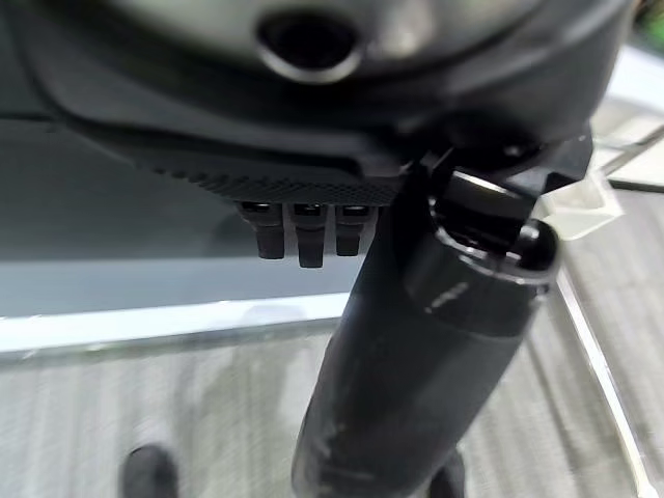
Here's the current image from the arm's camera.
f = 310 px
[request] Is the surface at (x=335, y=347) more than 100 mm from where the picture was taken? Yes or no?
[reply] no
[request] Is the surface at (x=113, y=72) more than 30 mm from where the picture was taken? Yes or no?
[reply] yes
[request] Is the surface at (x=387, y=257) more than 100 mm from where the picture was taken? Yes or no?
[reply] no
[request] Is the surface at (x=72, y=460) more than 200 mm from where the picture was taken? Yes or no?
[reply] yes
